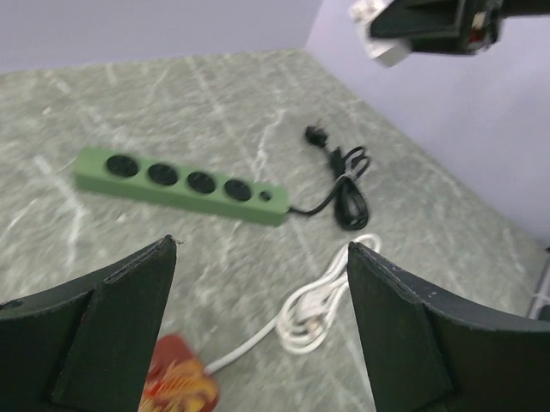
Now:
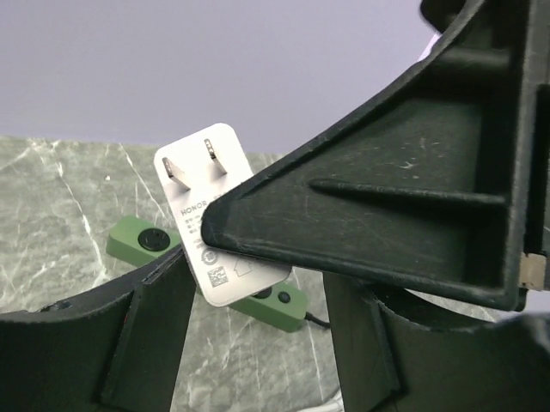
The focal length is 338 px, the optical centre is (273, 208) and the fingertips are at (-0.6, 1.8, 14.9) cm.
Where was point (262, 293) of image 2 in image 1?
[242, 197]
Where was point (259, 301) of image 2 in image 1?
[243, 204]
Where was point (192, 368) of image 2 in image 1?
[197, 275]
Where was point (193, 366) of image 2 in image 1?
[197, 273]
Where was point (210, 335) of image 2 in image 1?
[204, 244]
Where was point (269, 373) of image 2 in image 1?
[266, 265]
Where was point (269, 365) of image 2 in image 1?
[264, 258]
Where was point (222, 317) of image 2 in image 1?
[210, 226]
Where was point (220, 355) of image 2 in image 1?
[218, 259]
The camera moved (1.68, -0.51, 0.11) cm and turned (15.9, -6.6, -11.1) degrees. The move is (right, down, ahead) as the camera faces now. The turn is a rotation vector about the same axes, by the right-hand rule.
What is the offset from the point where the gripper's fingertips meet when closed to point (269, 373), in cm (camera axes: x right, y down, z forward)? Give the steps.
Same point in image 1: (266, 265)
Lens distortion: small
Without the rotation = (266, 265) rotated by (-15.9, 6.6, 11.1) degrees = (285, 370)
Parallax in x = 285 - 269 = 16 px
Pixels from centre = 285 - 273 = 12 px
Depth = (focal length · move right - pixels from centre · move ahead) / parallax = (338 · 1.68 - 12 · 0.11) / 16 = (567.84 - 1.32) / 16 = 566.52 / 16 = 35.4 cm
Right of the camera ≈ -0.5 cm
Down from the camera ≈ 17.5 cm
From the fingertips = (right, down, depth) - fingertips = (-0.5, 17.5, 35.4) - (-0.6, 1.8, 14.9) = (0.1, 15.7, 20.5) cm
Between the fingers? no
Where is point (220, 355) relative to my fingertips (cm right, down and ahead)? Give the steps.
Same point in image 1: (218, 259)
Lens distortion: small
Without the rotation = (218, 259) rotated by (-15.9, 6.6, 11.1) degrees = (236, 351)
Parallax in x = 236 - 220 = 16 px
Pixels from centre = 236 - 273 = -37 px
Depth = (focal length · move right - pixels from centre · move ahead) / parallax = (338 · 1.68 - (-37) · 0.11) / 16 = (567.84 - (-4.07)) / 16 = 571.91 / 16 = 35.7 cm
Right of the camera ≈ -5.7 cm
Down from the camera ≈ 15.8 cm
From the fingertips = (right, down, depth) - fingertips = (-5.7, 15.8, 35.7) - (-0.6, 1.8, 14.9) = (-5.1, 14.0, 20.8) cm
Between the fingers? no
